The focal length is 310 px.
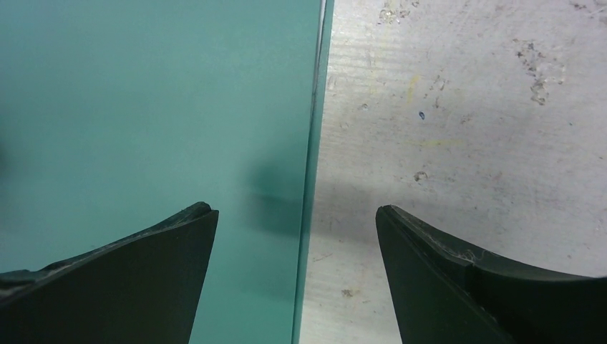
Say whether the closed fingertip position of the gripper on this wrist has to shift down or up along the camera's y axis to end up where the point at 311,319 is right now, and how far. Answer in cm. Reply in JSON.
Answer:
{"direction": "down", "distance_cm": 7.6}

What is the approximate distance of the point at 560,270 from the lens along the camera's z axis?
0.154 metres

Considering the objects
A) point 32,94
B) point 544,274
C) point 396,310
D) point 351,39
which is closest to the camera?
point 544,274

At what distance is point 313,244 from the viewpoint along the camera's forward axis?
0.184 metres

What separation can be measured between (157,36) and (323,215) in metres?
0.141

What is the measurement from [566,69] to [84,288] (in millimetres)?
189

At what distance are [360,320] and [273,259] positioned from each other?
0.064 meters

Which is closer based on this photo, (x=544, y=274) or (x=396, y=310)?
(x=544, y=274)

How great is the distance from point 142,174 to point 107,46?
0.081m

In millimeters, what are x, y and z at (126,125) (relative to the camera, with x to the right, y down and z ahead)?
(-112, -29, 197)

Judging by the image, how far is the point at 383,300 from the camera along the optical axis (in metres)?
0.181

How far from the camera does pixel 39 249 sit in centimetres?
23.7

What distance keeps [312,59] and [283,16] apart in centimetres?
2.6

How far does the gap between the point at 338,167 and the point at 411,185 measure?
1.53 inches

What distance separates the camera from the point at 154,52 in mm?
182

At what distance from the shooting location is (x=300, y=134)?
17.0 centimetres

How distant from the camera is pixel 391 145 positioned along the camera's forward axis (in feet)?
0.526

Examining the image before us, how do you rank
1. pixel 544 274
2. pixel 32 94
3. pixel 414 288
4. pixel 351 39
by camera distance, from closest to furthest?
pixel 544 274 < pixel 414 288 < pixel 351 39 < pixel 32 94

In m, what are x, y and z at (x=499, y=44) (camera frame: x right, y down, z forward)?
(0.090, -0.058, 0.139)

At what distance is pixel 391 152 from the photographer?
0.161 m

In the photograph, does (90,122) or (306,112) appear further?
(90,122)

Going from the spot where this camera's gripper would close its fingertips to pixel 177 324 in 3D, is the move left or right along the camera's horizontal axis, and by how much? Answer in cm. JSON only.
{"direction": "left", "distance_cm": 4.0}

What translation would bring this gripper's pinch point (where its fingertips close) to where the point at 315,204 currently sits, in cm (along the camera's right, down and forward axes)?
(1.1, 0.1, 2.8)

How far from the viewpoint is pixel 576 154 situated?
0.464 ft

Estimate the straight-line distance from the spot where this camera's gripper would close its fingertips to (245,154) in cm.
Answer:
5.2

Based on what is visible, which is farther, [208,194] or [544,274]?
[208,194]

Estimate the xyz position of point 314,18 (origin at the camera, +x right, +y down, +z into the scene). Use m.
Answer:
(0.007, -0.077, 0.156)
